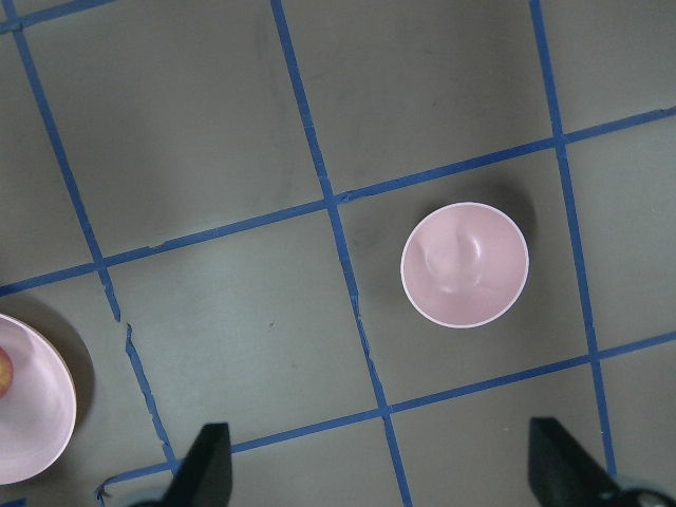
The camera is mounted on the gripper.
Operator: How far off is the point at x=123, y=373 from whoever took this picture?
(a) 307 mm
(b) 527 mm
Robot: b
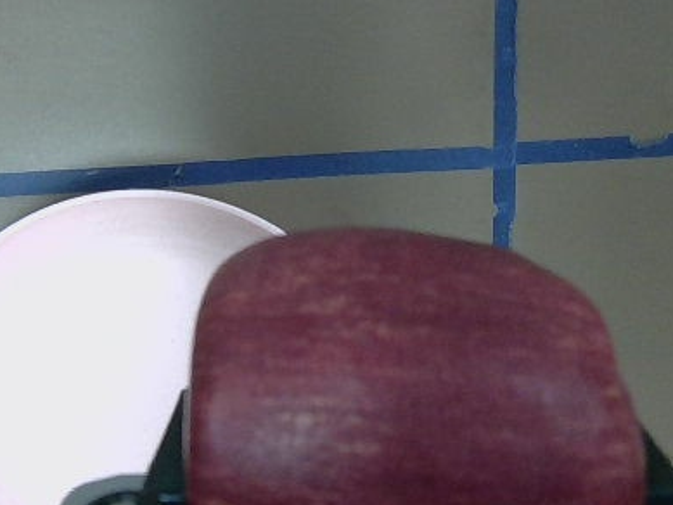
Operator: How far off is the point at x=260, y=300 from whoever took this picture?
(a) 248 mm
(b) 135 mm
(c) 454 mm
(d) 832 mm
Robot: b
